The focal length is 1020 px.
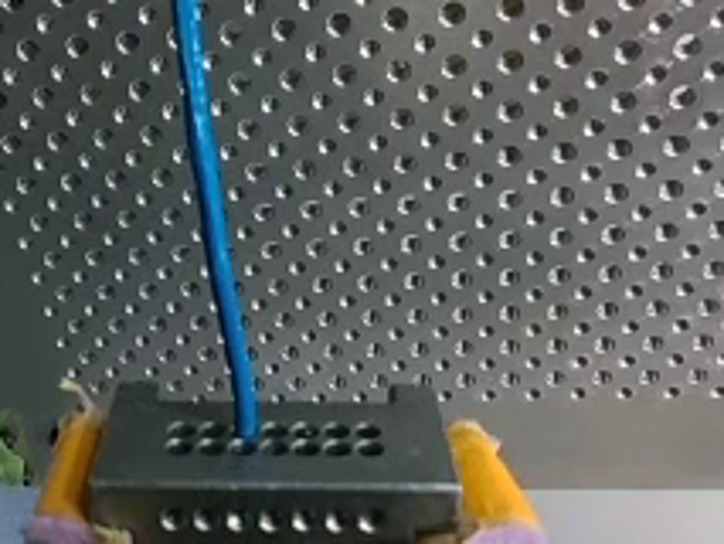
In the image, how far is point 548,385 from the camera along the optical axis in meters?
0.481

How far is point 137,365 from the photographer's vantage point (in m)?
0.488

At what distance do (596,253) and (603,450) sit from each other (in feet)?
0.398

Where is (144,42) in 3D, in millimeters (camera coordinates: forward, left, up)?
(380, 82, 86)

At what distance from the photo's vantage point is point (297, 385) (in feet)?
1.615

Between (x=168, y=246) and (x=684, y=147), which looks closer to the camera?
(x=684, y=147)

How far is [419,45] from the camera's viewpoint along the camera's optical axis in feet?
1.252

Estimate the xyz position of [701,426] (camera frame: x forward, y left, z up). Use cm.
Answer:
(49.1, -15.6, -7.2)

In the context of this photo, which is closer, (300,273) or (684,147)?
(684,147)

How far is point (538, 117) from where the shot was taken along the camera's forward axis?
0.394 meters

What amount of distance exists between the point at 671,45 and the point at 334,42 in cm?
11.8

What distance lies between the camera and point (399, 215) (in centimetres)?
42.5

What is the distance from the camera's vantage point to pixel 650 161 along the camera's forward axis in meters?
0.404

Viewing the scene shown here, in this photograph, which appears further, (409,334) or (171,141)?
(409,334)

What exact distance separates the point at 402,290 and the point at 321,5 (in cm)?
13.5

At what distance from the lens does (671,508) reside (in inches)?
20.84

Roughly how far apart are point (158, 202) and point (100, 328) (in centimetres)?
8.2
